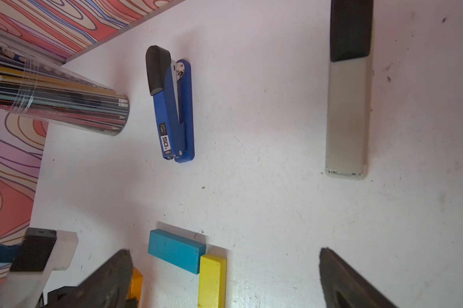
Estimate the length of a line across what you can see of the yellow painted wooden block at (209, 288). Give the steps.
True span: about 3.1 cm
Edge pixels: (198, 288), (225, 290)
Span in pixels = sqrt((225 - 198)^2 + (290 - 288)^2) = 27 px
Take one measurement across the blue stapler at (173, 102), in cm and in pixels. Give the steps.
True span: about 5.5 cm
Edge pixels: (154, 105), (192, 101)
Span in pixels = sqrt((192 - 154)^2 + (105 - 101)^2) = 38 px
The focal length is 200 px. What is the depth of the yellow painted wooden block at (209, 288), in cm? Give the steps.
Distance from the camera = focal length * true span / span in pixels = 200 * 3.1 / 27 = 23.0 cm
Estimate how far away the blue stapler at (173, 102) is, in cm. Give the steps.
Distance from the camera = focal length * true span / span in pixels = 200 * 5.5 / 38 = 28.9 cm
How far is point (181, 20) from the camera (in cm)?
35.4
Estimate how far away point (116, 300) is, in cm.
8.3
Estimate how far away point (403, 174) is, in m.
0.166
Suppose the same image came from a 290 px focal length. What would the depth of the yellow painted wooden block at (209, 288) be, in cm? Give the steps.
Distance from the camera = focal length * true span / span in pixels = 290 * 3.1 / 27 = 33.3 cm
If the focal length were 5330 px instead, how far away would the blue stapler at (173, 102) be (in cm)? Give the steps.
Distance from the camera = focal length * true span / span in pixels = 5330 * 5.5 / 38 = 771.4 cm
